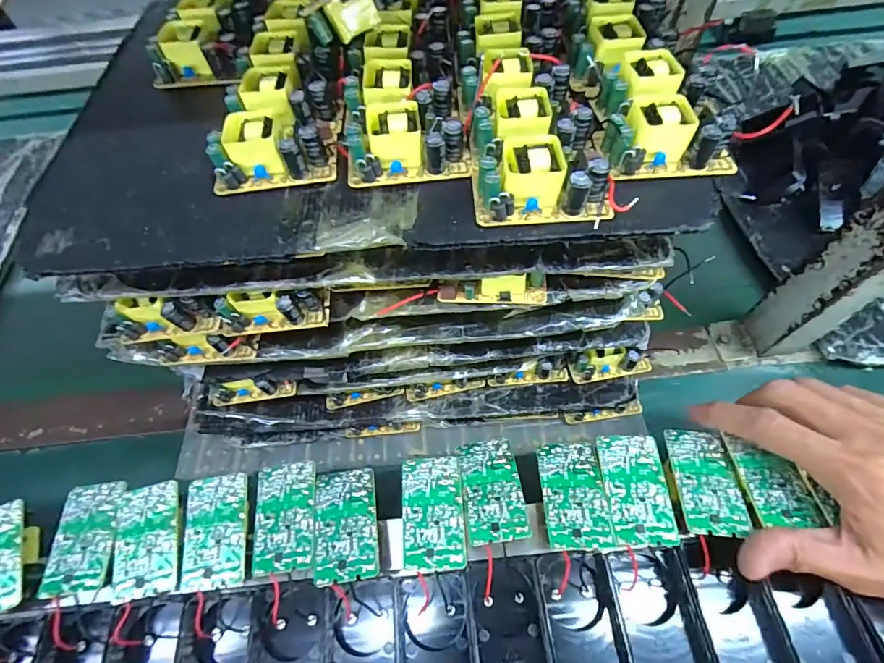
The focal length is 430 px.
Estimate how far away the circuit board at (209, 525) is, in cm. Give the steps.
Edges: (218, 475), (211, 590)
True size ≈ 7.1 cm
Size in the image = √((218 − 211)² + (590 − 475)²) = 115 px
Depth = focal length × true size / size in the image = 430 × 7.1 / 115 = 26.5 cm
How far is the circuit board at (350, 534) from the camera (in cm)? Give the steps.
Edges: (342, 471), (346, 582)
True size ≈ 6.8 cm
Size in the image = √((346 − 342)² + (582 − 471)²) = 111 px
Depth = focal length × true size / size in the image = 430 × 6.8 / 111 = 26.3 cm
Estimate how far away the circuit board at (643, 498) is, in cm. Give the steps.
Edges: (623, 436), (648, 547)
True size ≈ 7.0 cm
Size in the image = √((648 − 623)² + (547 − 436)²) = 114 px
Depth = focal length × true size / size in the image = 430 × 7.0 / 114 = 26.4 cm
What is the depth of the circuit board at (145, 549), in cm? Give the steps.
Edges: (147, 486), (144, 597)
True size ≈ 6.9 cm
Size in the image = √((147 − 144)² + (597 − 486)²) = 111 px
Depth = focal length × true size / size in the image = 430 × 6.9 / 111 = 26.7 cm
